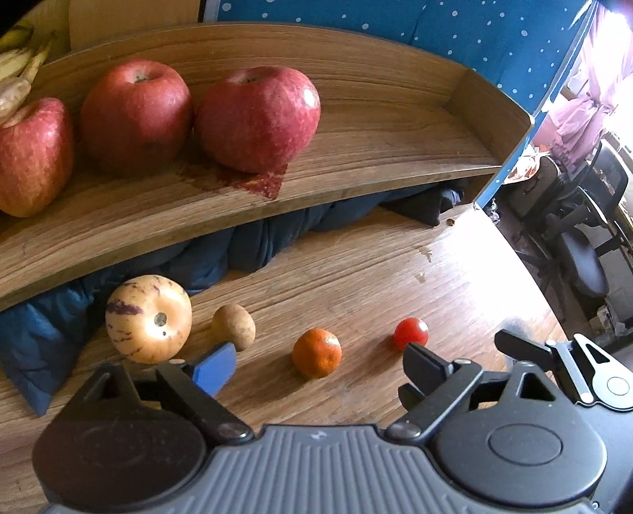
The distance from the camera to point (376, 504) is 1.5 inches.
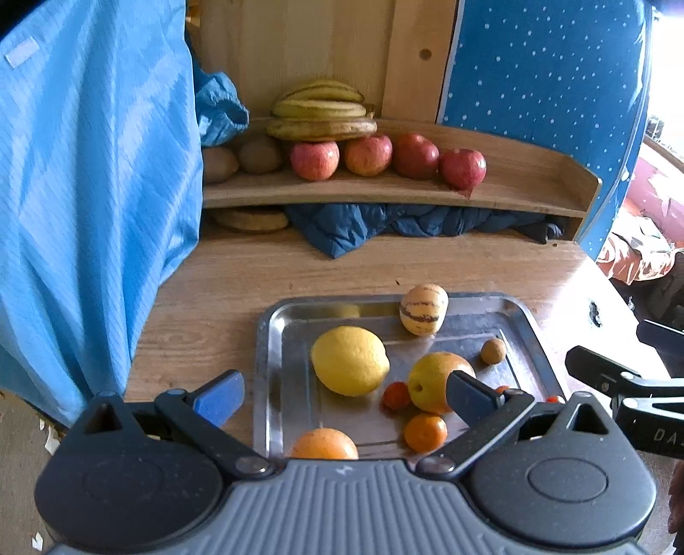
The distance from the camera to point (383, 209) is 15.6 inches.
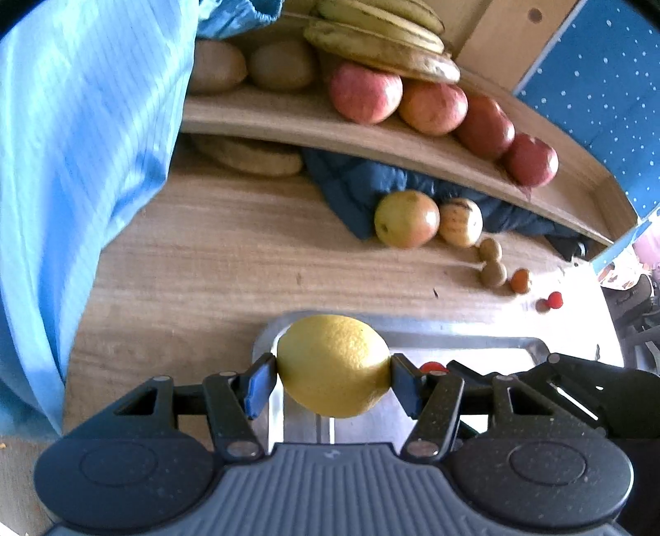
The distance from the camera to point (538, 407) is 2.6 inches.
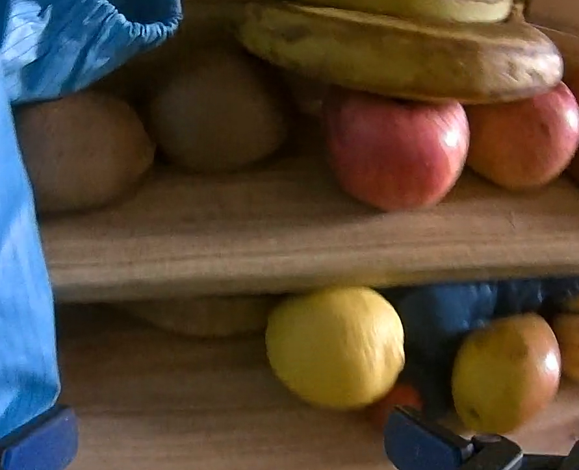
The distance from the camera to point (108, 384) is 8.1 inches.
